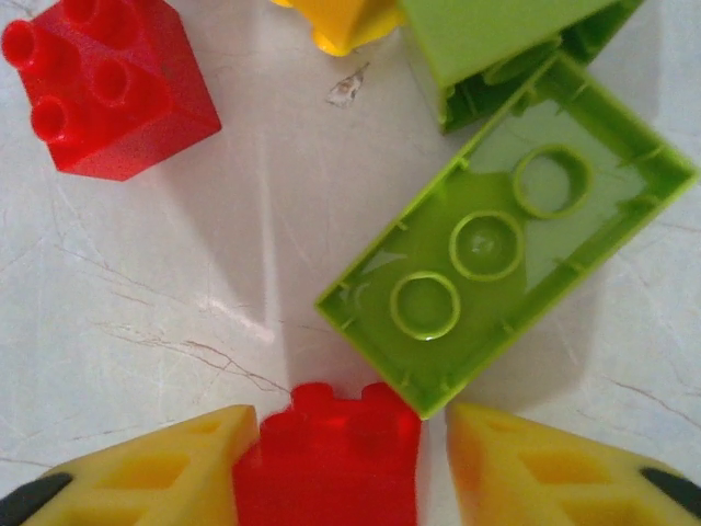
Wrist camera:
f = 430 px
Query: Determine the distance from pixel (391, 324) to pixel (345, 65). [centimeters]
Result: Best guess: 5.7 centimeters.
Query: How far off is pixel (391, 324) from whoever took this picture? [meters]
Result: Estimated at 0.085 meters.
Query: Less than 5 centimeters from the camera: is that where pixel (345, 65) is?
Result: no
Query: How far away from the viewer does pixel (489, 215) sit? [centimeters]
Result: Close to 7.8 centimeters.
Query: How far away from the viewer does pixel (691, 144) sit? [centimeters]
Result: 8.1 centimeters.
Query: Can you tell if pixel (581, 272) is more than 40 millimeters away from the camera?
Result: yes
